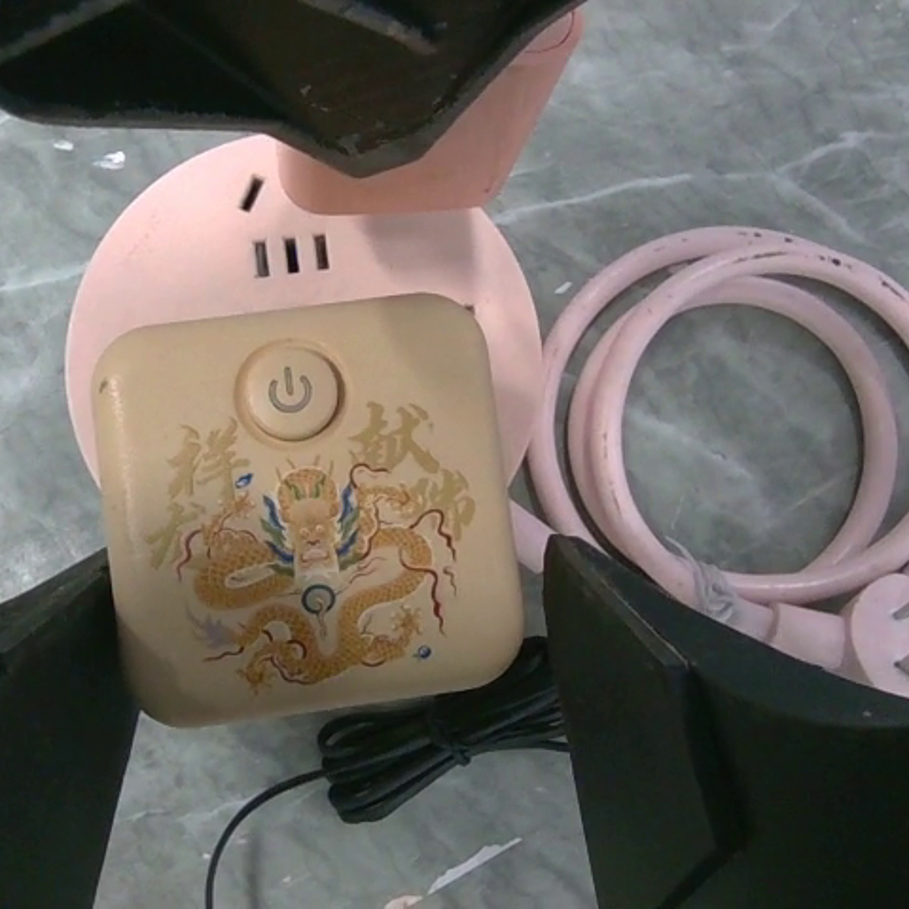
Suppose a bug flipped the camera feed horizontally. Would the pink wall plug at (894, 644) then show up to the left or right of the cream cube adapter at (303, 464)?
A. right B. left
B.
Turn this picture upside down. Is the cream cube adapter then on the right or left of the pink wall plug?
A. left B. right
B.
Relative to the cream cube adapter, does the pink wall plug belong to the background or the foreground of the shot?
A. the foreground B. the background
B.
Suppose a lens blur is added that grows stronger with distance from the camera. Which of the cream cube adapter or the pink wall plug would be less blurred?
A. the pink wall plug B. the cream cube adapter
B.
